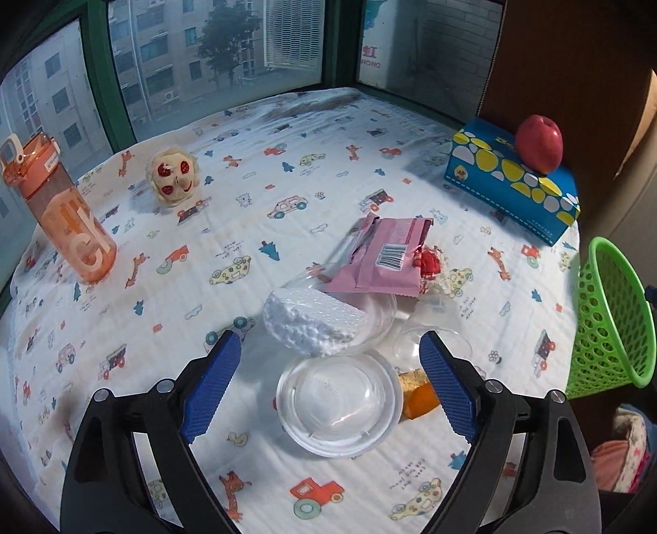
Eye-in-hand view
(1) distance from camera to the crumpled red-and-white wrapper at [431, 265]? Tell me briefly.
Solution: Close to 20.8 cm.
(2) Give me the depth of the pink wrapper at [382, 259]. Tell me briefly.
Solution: About 20.9 cm from the camera.
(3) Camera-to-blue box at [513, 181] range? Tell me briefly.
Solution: It's about 27.1 cm away.
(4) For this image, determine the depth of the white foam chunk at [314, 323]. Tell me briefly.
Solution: 14.7 cm, roughly.
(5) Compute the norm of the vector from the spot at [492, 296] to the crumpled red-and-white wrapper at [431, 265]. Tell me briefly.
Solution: They're about 10.5 cm apart.
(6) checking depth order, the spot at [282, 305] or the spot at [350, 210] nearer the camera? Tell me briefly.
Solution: The spot at [282, 305] is closer to the camera.
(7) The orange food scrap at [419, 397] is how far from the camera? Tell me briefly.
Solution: About 16.6 cm.
